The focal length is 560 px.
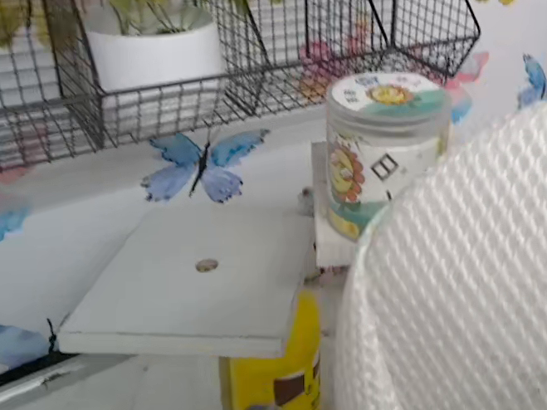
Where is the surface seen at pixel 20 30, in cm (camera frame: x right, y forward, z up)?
(-19.3, 51.5, 13.6)

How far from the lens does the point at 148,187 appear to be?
0.654 m

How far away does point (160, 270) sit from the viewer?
19.25 inches

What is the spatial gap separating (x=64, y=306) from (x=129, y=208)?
4.28 inches

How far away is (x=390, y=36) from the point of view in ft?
2.059

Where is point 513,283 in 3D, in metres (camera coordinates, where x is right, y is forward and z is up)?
(0.053, 0.120, -0.017)

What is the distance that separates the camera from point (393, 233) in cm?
13.5

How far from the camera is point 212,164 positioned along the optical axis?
0.671 metres

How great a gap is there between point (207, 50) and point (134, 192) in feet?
0.839

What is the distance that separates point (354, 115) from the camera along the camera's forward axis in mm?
338

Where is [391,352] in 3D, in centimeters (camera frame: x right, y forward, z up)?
(2.9, 13.5, -3.2)

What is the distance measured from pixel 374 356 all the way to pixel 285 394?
37.0 cm

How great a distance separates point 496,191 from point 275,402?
1.310ft

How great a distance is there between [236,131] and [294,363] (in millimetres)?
276

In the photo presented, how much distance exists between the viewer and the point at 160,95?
0.413 metres

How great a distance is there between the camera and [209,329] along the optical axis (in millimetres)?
429

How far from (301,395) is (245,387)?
0.051 m

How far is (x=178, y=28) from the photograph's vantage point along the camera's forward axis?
1.430 feet
